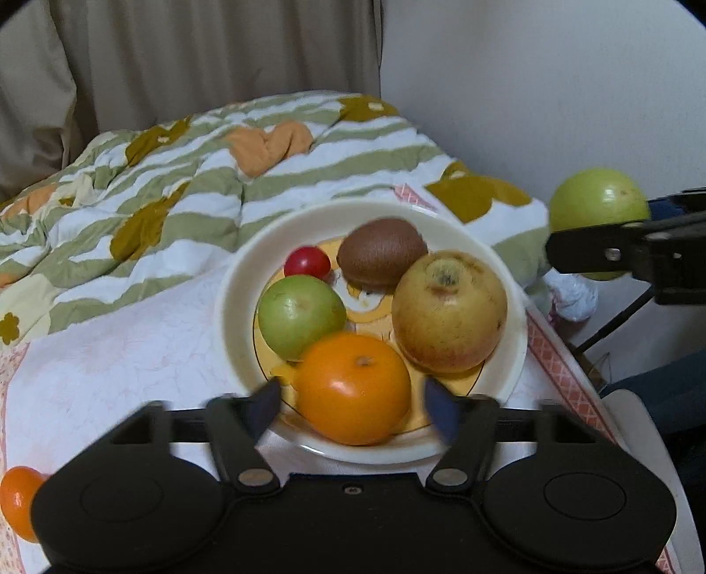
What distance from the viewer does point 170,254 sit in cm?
45.6

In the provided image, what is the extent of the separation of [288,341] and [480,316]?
10.4 centimetres

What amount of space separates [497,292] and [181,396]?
0.680 feet

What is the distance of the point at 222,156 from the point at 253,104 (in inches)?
18.76

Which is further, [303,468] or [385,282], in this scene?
[385,282]

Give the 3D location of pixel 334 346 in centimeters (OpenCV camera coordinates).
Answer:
(-0.9, 1.8, 14.8)

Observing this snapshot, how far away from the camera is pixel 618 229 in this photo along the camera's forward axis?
86 millimetres

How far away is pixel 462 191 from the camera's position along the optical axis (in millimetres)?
473

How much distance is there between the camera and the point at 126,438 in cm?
7.2

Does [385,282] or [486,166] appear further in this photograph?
[486,166]

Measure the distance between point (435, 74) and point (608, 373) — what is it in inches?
37.51

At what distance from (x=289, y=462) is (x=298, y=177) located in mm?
612

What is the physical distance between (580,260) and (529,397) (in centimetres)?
12.3

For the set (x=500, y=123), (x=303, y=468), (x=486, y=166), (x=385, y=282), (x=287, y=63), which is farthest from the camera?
(x=287, y=63)

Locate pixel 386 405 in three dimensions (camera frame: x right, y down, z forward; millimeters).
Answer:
(14, 41, 135)

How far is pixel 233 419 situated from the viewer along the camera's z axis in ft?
0.292

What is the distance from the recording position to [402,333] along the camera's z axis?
0.187m

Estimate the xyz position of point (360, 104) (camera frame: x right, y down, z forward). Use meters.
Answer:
(0.019, -0.617, 0.868)

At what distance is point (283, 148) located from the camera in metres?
0.692

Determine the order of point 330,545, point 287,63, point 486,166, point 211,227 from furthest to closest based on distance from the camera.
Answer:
point 287,63 → point 486,166 → point 211,227 → point 330,545

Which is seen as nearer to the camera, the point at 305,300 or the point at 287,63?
the point at 305,300

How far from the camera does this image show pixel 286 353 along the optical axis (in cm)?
18.4

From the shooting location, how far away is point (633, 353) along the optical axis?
0.534m
